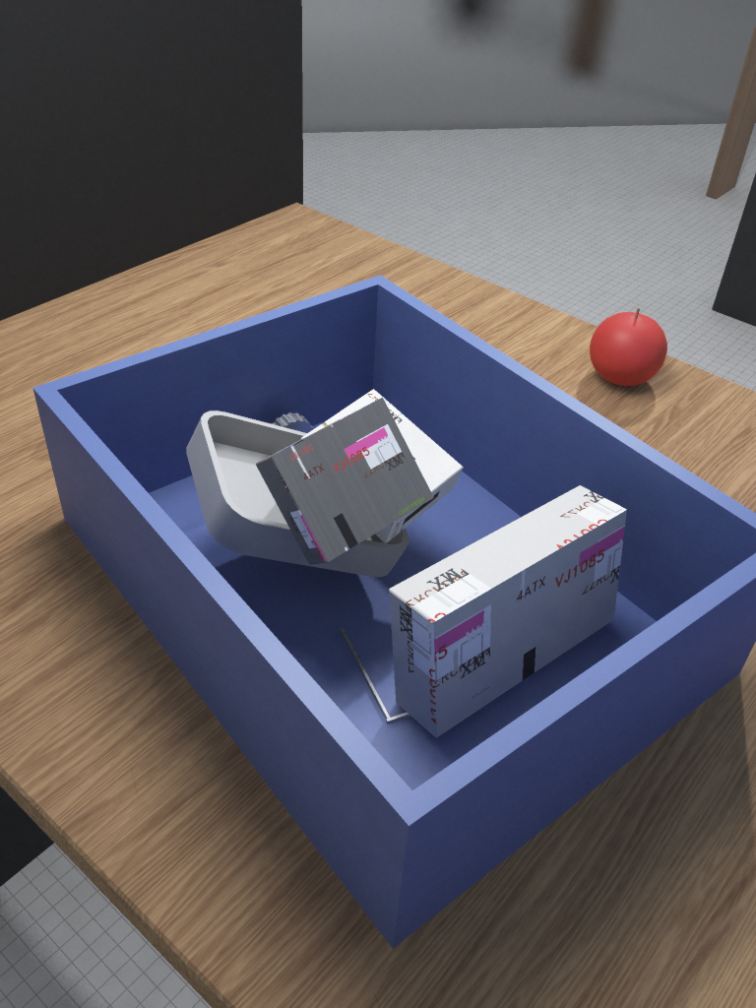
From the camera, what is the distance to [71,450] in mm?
596

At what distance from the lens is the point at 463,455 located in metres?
0.746

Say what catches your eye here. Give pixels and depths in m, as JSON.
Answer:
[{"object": "hex key", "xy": [370, 683], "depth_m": 0.582}]

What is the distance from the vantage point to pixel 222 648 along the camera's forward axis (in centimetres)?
49.8

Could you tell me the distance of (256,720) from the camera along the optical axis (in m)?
0.499

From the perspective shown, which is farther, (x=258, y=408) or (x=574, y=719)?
(x=258, y=408)

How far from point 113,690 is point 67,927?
91.4cm

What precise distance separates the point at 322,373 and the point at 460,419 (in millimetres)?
125

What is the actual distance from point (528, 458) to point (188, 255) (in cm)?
54.2

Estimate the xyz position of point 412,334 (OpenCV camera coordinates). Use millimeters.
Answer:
(28, -138, 737)

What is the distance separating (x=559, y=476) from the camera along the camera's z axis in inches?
26.05

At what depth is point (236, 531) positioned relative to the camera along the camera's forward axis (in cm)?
55.3

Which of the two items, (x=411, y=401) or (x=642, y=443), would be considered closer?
(x=642, y=443)

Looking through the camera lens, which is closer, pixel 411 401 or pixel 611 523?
pixel 611 523

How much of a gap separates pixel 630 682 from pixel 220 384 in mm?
389

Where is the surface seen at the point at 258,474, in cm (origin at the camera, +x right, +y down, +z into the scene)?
(-8.4, -2.0, 63.8)

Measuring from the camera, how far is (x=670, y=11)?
12.320 feet

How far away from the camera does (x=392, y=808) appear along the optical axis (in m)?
0.392
